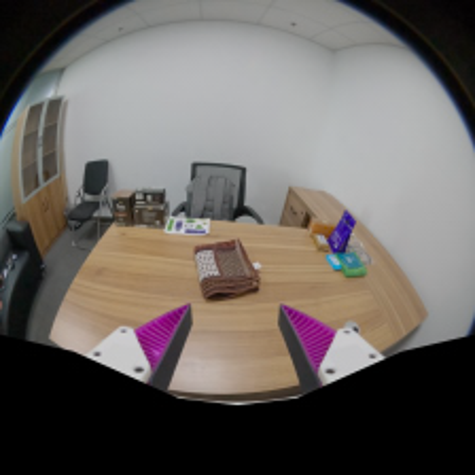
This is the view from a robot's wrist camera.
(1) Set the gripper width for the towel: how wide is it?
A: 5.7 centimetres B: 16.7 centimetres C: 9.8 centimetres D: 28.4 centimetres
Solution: B
